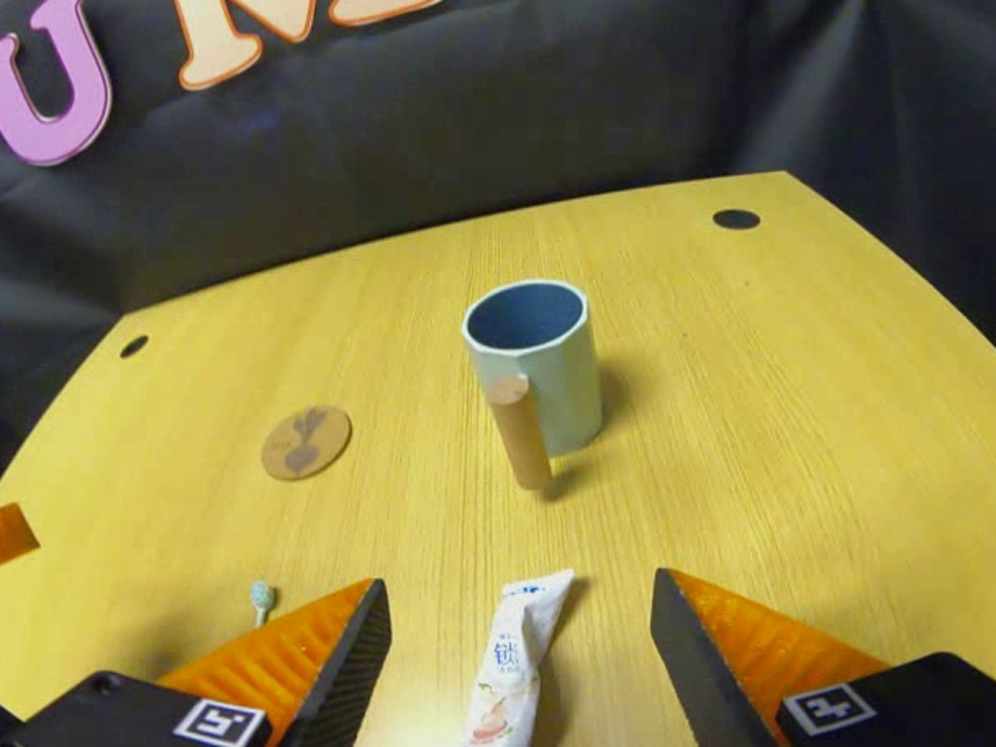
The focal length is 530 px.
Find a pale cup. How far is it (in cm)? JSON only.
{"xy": [534, 361], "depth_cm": 28.4}
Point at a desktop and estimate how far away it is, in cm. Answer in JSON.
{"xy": [857, 449], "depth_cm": 27.7}
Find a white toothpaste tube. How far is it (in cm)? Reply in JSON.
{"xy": [503, 688], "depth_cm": 20.1}
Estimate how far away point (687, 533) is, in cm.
26.8
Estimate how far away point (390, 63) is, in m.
0.532
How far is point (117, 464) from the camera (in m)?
0.413
